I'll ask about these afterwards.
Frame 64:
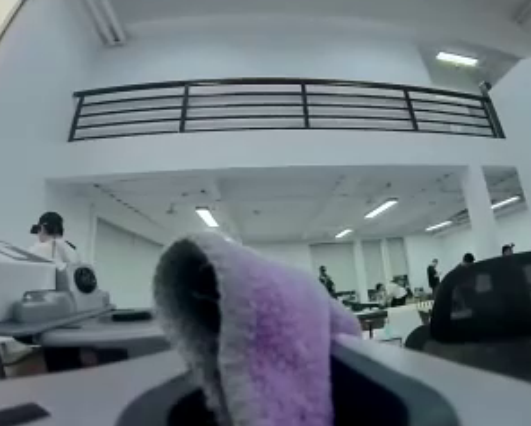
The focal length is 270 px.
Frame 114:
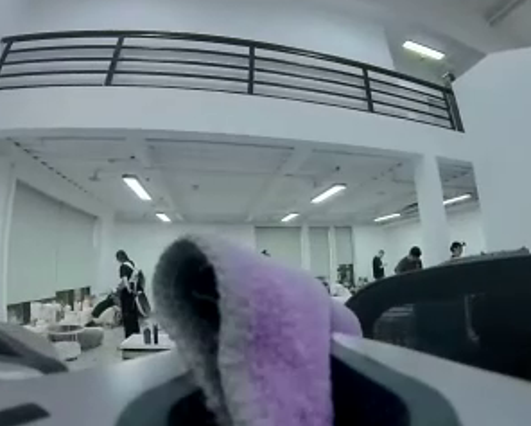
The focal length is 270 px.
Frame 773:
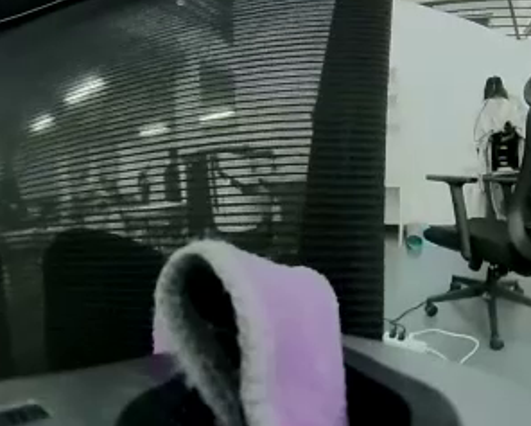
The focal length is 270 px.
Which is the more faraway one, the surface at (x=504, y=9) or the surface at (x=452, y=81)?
the surface at (x=504, y=9)

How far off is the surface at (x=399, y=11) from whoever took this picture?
approx. 2.30 m

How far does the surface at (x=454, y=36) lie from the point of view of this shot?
approx. 2.09 m

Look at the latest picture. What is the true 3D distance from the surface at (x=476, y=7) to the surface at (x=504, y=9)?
approx. 0.50 m

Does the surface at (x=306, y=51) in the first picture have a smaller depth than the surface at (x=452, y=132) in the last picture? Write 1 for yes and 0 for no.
0

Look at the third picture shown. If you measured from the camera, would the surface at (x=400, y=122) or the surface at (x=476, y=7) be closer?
the surface at (x=400, y=122)

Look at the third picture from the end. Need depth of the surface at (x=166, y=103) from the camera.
approx. 3.11 m

